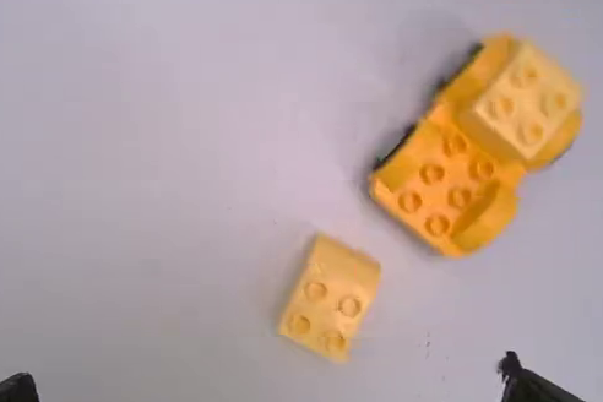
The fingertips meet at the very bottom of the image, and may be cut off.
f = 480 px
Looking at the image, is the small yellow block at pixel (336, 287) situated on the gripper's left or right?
In this image, the small yellow block at pixel (336, 287) sits on the gripper's right.

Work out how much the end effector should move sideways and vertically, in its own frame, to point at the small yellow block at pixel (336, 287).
The alignment correction needed for the small yellow block at pixel (336, 287) in gripper coordinates is 2.8 centimetres right and 4.2 centimetres down.

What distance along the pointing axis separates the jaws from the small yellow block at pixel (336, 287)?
Moving straight along its axis, the tool tip reaches the level of the small yellow block at pixel (336, 287) after 10.2 centimetres.

